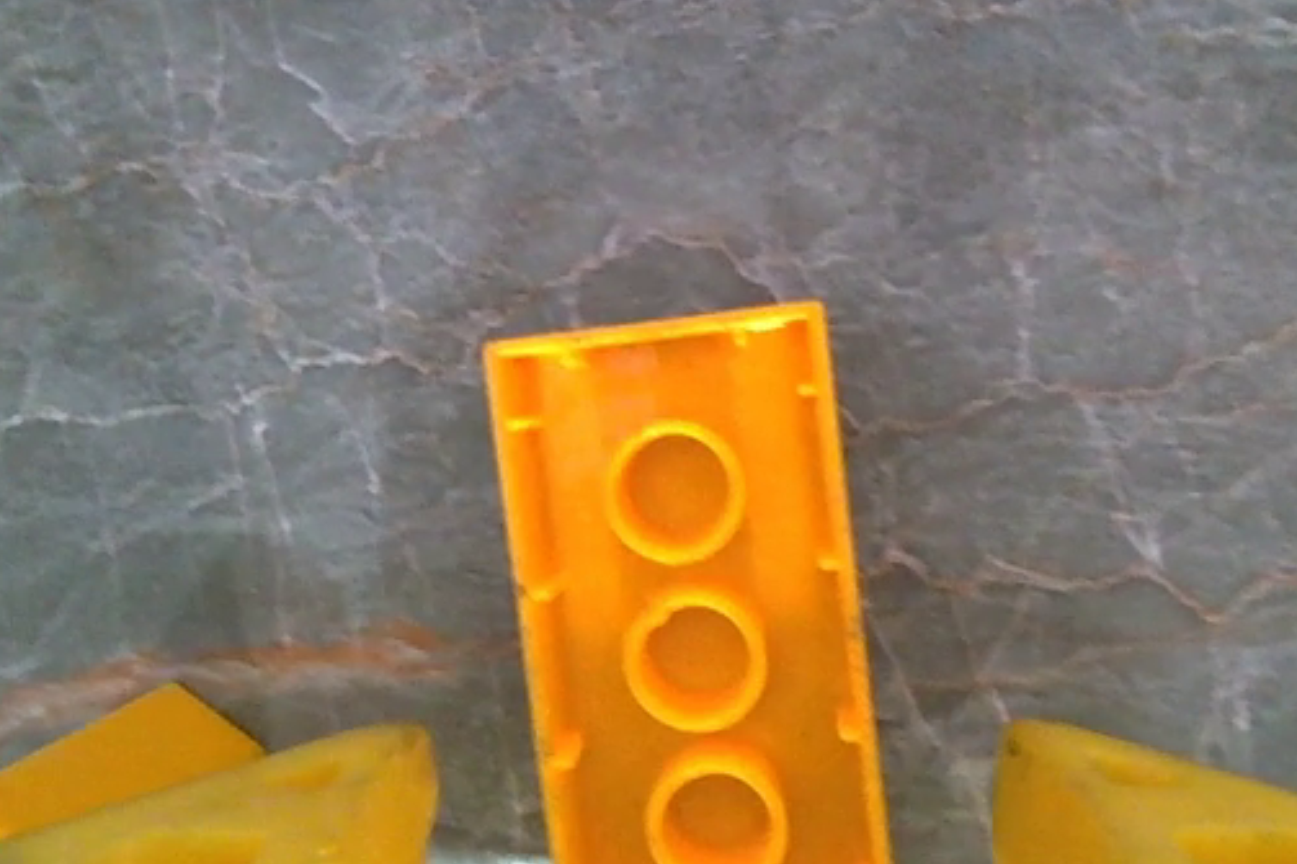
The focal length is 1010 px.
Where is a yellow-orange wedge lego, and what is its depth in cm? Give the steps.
Pixel: (666, 450)
Edges: (531, 684), (863, 642)
Apparent span = sqrt((863 - 531)^2 + (684 - 642)^2) = 335 px
Physical span ≈ 3.1 cm
Depth = focal length * physical span / apparent span = 1010 * 3.1 / 335 = 9.3 cm
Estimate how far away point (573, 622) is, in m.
0.096
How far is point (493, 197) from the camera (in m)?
0.107
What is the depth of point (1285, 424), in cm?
10.1
